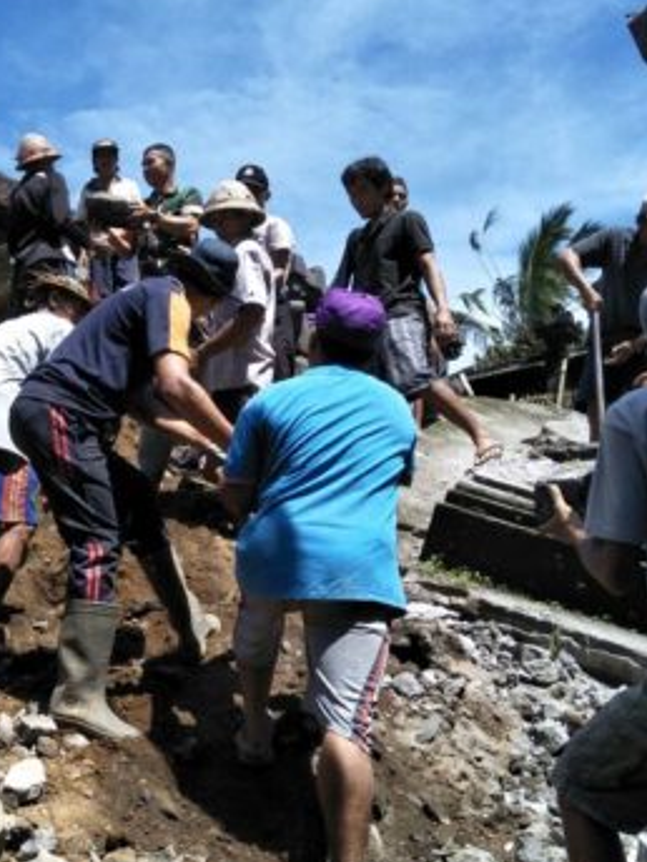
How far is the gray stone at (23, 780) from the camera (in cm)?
434.0
